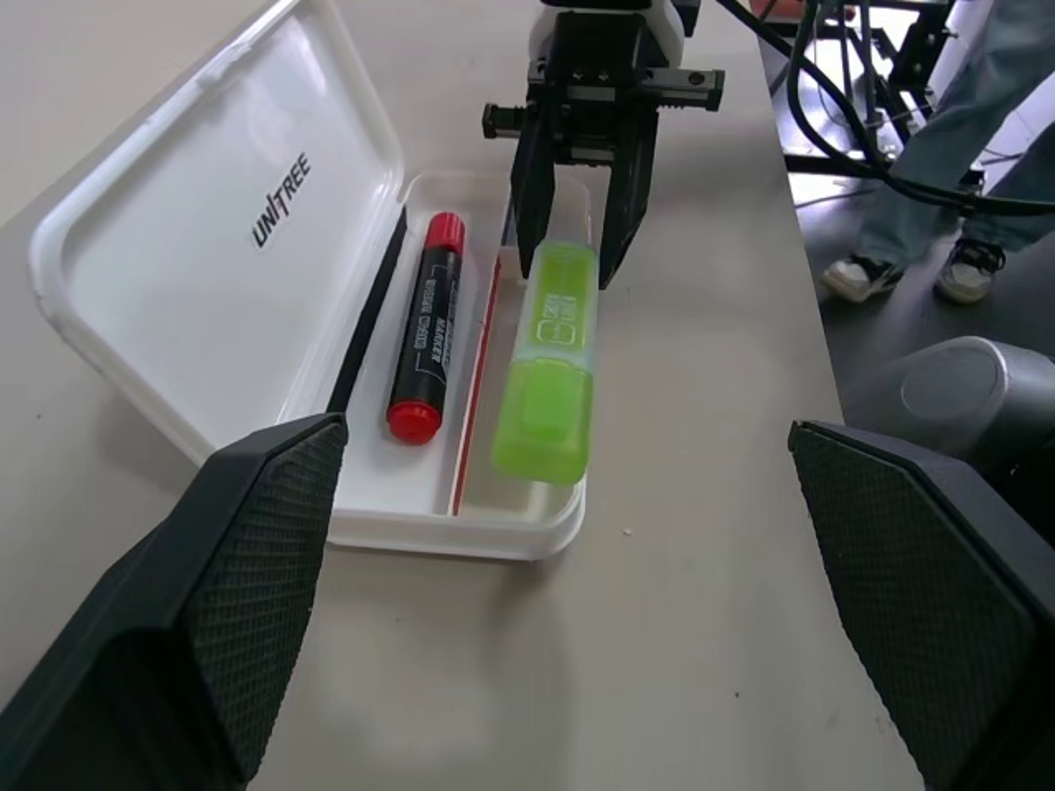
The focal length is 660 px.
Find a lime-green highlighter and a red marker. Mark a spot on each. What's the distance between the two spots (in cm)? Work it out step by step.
Lime-green highlighter: at (548, 402), depth: about 16.8 cm
Red marker: at (419, 388), depth: about 22.1 cm
Offset in the image plane: about 4.2 cm
Depth offset = 22.1 - 16.8 = 5.3 cm
Total distance = sqrt(offset in the image plane^2 + depth offset^2) = sqrt(4.2^2 + 5.3^2) = 6.8 cm
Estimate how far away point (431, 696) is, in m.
0.16
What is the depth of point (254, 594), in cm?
6.8
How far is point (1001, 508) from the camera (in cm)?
6.8
